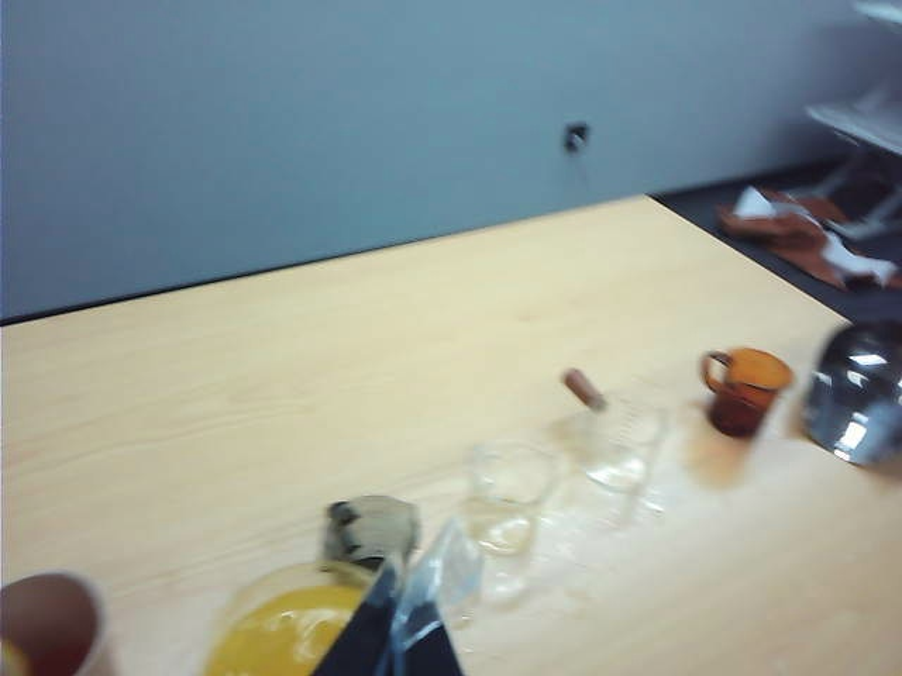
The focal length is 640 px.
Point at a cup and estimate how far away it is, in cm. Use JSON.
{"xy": [753, 379], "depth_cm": 54.7}
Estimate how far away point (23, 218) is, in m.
1.459
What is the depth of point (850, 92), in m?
2.624
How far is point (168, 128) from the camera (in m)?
1.484
